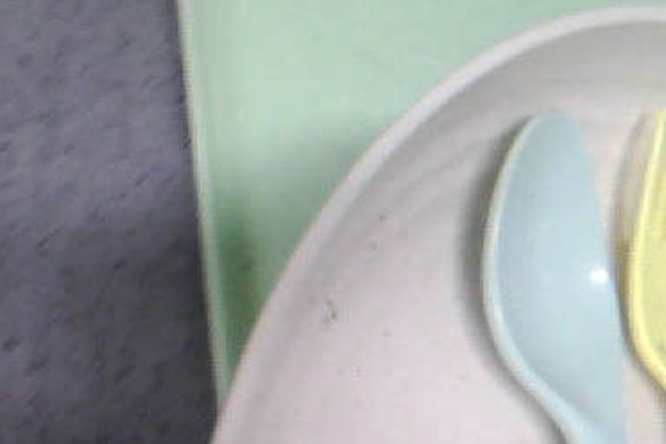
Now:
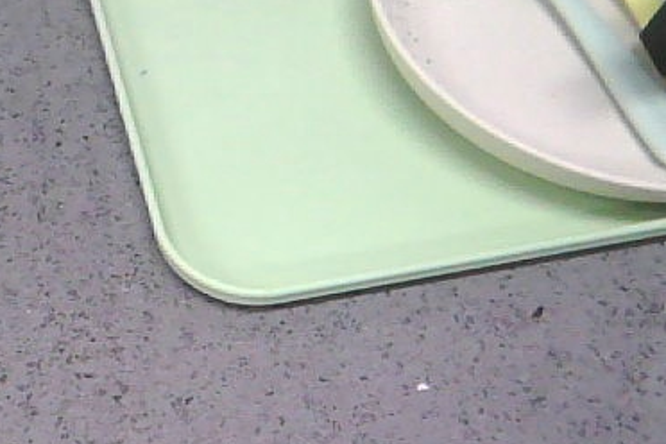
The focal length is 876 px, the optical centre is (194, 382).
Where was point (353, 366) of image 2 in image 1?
out of view
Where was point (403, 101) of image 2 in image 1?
hidden
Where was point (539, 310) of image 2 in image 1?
out of view
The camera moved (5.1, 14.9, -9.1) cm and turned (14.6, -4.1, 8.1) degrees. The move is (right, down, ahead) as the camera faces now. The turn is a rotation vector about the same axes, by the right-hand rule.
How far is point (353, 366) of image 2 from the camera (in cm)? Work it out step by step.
Same point in image 1: out of view, so can't triangulate
Depth by eye ≈ 29.1 cm
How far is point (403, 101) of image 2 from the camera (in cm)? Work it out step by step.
Same point in image 1: hidden, so can't triangulate
Depth by eye ≈ 34.9 cm
